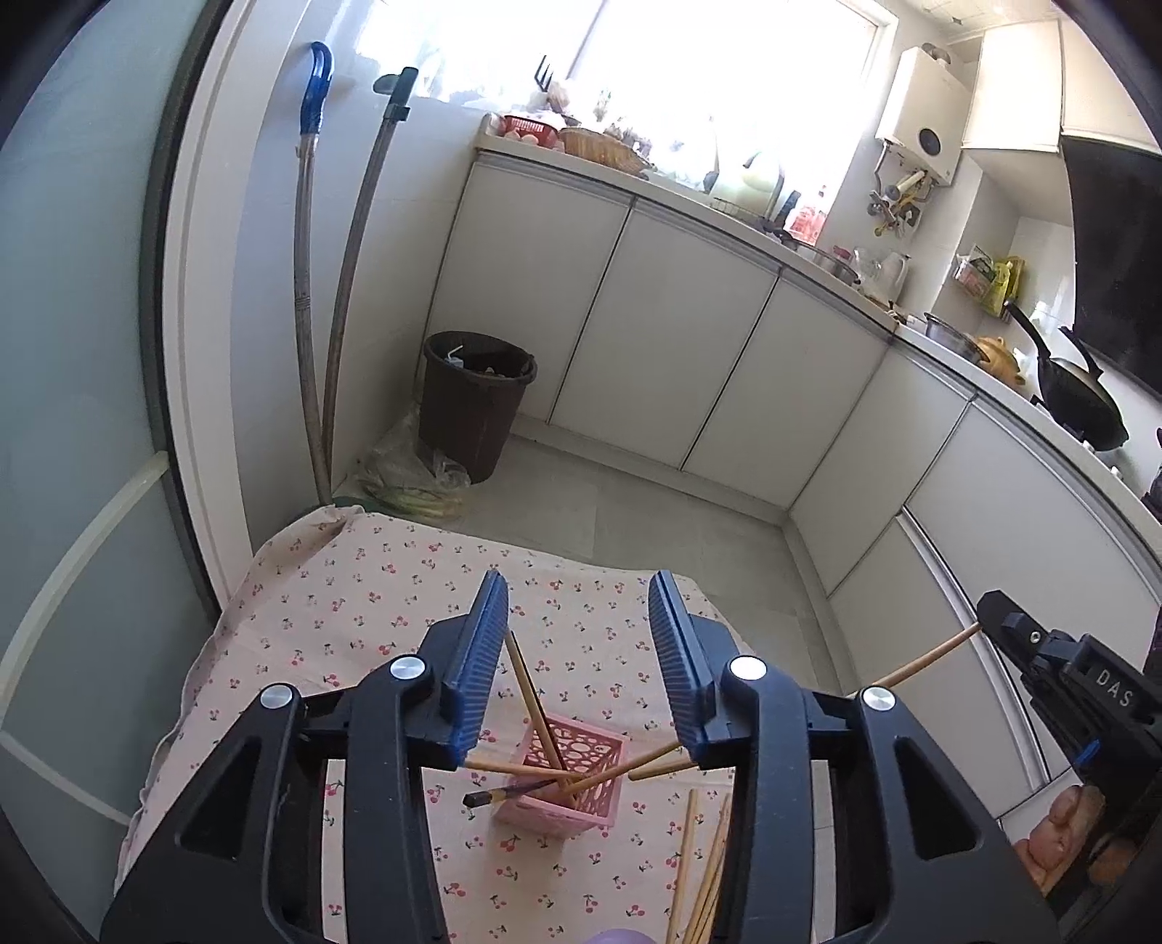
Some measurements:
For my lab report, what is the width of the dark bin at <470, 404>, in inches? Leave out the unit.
8

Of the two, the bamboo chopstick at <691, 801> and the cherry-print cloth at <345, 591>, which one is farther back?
cherry-print cloth

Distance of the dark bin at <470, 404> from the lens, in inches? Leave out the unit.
35

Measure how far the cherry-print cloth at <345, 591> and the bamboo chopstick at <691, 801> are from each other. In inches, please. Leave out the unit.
16

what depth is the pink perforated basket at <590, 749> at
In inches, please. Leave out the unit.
12

